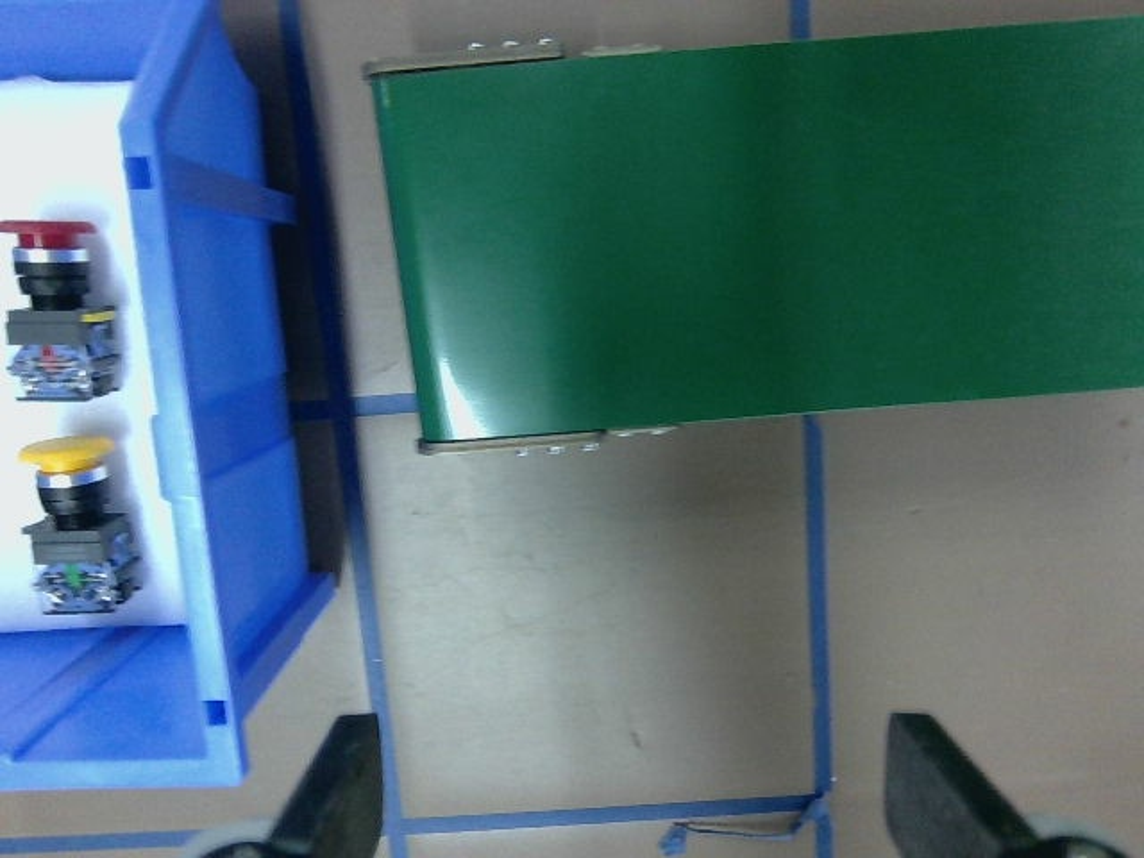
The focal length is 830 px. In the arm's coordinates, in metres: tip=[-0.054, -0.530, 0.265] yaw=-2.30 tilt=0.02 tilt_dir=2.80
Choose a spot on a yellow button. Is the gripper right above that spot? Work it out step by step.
Yellow button: pixel (81, 451)
Going straight down, the gripper lands at: (601, 475)
Gap right in the image ~ -0.233 m
Gap up in the image ~ 0.027 m
Image right, in the arm's axes = (cos(yaw), sin(yaw)) = (cos(-2.30), sin(-2.30)) = (-0.666, -0.746)
Image up, in the arm's axes = (-sin(yaw), cos(yaw)) = (0.746, -0.666)
Move = gap right * image right + gap up * image up = -0.233 * (-0.666, -0.746) + 0.027 * (0.746, -0.666) = (0.175, 0.156) m
New position = tip + move = (-0.054, -0.530) + (0.175, 0.156) = (0.121, -0.374) m
Distance to move = sqrt(0.175**2 + 0.156**2) = 0.234 m
Lined up (within 0.02 m)? 0.234 >= 0.02, so no
